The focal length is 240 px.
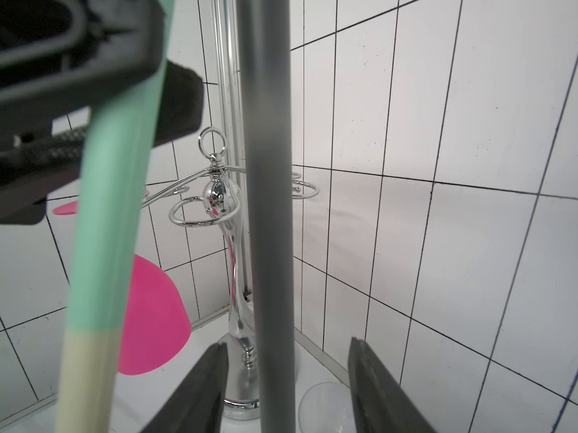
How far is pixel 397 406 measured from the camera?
63 mm

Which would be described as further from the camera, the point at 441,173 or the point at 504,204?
the point at 441,173

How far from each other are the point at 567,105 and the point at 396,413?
0.787ft

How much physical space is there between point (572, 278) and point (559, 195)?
6.2 centimetres

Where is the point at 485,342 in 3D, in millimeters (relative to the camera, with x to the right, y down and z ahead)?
(199, 119, 248)

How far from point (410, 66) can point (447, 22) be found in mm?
39

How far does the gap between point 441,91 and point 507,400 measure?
0.957ft

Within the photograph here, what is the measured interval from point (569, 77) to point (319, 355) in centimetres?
43.2

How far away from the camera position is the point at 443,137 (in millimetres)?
238

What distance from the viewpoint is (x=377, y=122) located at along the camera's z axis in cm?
28.5

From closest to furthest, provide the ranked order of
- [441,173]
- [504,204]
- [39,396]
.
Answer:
[504,204] → [441,173] → [39,396]

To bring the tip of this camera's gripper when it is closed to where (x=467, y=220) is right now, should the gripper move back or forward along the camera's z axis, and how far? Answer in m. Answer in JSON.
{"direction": "forward", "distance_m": 0.143}

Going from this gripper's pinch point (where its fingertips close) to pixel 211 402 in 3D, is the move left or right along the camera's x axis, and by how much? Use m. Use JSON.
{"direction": "left", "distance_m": 0.025}

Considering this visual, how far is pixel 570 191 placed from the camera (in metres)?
0.184

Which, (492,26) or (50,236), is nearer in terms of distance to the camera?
(492,26)

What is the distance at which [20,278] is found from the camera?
35.5cm

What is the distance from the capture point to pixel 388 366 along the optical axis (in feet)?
1.125

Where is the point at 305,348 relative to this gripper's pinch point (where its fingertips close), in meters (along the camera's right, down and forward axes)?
(0.031, 0.175, 0.348)

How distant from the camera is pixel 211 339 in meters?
0.459

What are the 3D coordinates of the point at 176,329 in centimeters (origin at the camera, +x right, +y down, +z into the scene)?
(-12.5, 11.7, 26.8)

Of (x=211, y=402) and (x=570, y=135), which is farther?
(x=570, y=135)

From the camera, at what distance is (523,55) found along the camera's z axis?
18.7cm

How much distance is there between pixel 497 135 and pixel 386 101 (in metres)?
0.110

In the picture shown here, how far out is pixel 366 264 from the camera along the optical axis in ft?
1.111

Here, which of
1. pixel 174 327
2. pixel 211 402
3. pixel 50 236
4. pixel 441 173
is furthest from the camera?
pixel 50 236

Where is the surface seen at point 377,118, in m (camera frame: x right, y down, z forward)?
(0.103, -0.106, 0.284)

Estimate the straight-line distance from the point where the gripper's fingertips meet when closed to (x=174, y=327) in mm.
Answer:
223
